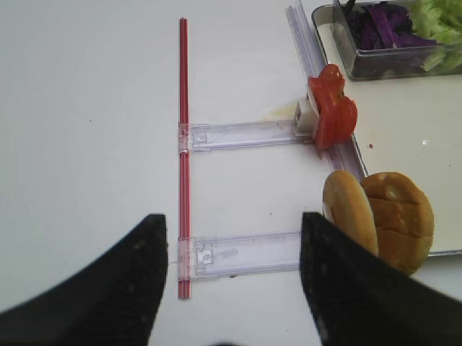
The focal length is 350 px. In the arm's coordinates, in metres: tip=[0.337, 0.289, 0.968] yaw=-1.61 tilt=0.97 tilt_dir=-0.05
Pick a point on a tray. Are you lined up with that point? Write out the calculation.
Tray: at (409, 119)
Where the gripper would land if it went straight down: (231, 332)
Gap right in the picture ≈ 0.211 m
Gap up in the picture ≈ 0.220 m
Picture right, in the arm's axes = (cos(yaw), sin(yaw)) = (cos(-1.61), sin(-1.61)) = (-0.039, -0.999)
Picture up, in the arm's axes = (-sin(yaw), cos(yaw)) = (0.999, -0.039)
Move = gap right * picture right + gap up * picture up = 0.211 * (-0.039, -0.999) + 0.220 * (0.999, -0.039) = (0.212, -0.219) m
Goal = tip + move = (0.337, 0.289) + (0.212, -0.219) = (0.549, 0.070) m
Length of the move = sqrt(0.212^2 + (-0.219)^2) = 0.305 m
Lined up (within 0.02 m)? 0.305 >= 0.02, so no
